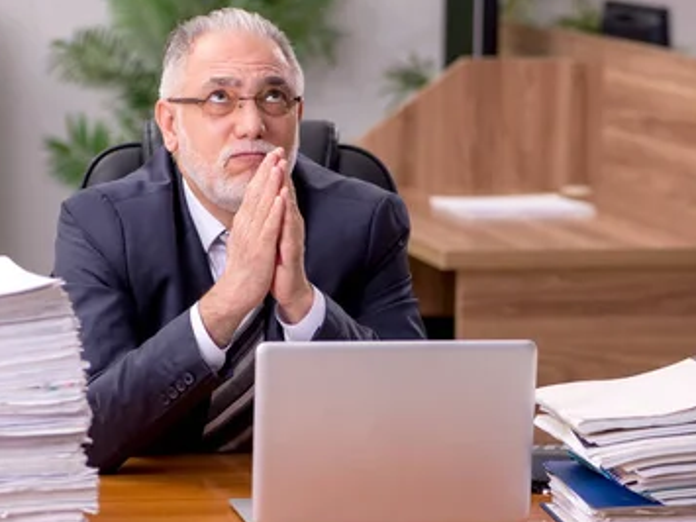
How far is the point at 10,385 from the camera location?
2.13m

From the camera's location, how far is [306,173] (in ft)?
10.1

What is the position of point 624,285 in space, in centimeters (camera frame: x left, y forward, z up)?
(-62, 452, -5)

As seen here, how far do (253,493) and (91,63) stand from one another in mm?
4617

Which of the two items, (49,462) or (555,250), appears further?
(555,250)

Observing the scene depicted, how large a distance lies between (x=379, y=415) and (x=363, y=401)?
24 mm

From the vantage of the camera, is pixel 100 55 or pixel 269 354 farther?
pixel 100 55

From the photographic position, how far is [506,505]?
2.30 metres

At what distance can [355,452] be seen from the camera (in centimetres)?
222

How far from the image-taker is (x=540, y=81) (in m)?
5.50

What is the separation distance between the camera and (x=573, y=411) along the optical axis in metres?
2.38

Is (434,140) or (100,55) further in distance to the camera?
(100,55)

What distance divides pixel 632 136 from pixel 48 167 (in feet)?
8.44

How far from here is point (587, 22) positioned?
6.82 meters

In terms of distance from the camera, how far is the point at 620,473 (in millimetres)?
2276

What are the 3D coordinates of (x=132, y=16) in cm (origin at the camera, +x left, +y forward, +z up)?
(70, 657, 79)

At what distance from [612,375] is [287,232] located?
2.05 metres

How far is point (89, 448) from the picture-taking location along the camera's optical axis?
2.59 m

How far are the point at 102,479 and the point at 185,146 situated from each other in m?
0.54

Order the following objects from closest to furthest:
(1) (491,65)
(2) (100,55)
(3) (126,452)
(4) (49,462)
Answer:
(4) (49,462), (3) (126,452), (1) (491,65), (2) (100,55)

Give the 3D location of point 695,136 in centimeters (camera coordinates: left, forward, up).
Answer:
(-82, 479, 29)

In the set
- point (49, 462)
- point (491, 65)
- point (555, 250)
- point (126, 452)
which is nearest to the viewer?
point (49, 462)

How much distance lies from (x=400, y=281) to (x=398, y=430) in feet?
2.77
